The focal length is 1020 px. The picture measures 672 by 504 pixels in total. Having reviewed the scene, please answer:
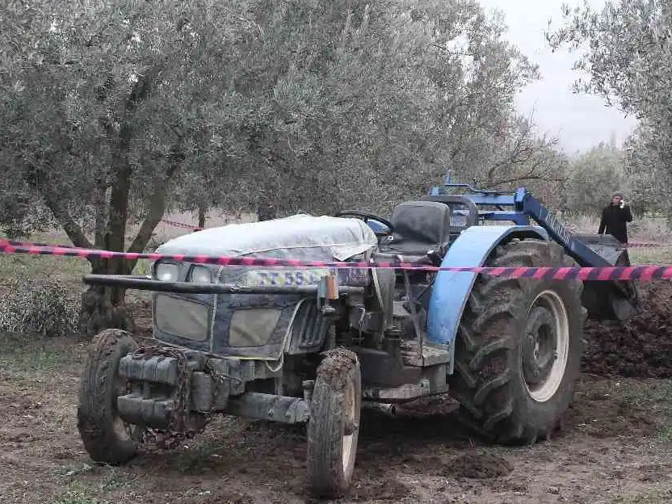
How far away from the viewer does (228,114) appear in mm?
10478

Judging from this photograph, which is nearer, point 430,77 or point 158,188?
point 158,188

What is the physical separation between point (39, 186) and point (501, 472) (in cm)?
650

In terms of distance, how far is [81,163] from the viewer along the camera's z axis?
35.0ft

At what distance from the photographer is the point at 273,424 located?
24.3 feet

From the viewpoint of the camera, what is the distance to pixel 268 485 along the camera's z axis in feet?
19.7

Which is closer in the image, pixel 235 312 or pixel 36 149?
pixel 235 312

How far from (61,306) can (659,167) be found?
682cm

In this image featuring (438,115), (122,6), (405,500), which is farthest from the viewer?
(438,115)

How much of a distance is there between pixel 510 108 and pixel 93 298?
1216cm

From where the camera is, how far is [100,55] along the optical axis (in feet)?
32.5

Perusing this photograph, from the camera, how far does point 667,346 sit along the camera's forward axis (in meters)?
9.99

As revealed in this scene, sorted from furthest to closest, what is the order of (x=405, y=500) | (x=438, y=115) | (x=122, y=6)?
(x=438, y=115), (x=122, y=6), (x=405, y=500)

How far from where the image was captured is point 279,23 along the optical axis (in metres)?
11.9

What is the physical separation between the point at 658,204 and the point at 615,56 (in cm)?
485

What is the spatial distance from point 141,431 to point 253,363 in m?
1.03

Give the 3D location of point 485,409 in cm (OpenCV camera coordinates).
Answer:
(100, 105, 676)

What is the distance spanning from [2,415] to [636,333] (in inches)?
241

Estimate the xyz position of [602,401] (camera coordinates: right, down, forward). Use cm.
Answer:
(221, 124, 831)

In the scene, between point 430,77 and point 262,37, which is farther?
point 430,77

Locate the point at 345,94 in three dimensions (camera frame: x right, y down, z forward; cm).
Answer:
(11, -179, 1150)

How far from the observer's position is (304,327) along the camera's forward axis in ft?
19.8

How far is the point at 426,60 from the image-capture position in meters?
16.0
